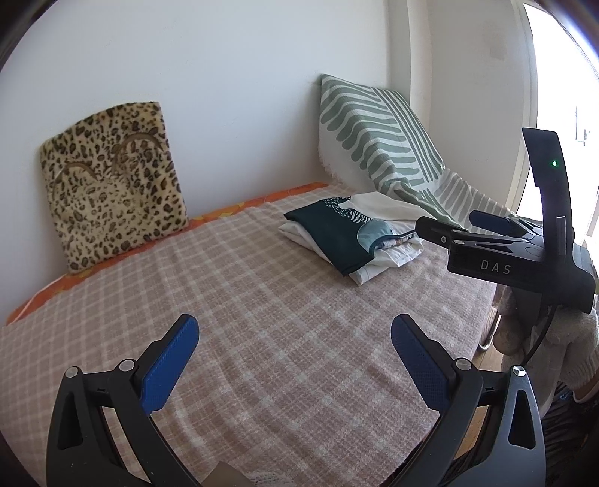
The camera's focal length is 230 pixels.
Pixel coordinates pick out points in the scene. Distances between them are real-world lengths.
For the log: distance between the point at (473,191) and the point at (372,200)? 68.7 centimeters.
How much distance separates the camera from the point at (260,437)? 17.0 centimeters.
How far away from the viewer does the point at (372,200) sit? 52.4 centimeters.
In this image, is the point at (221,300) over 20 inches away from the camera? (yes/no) No.
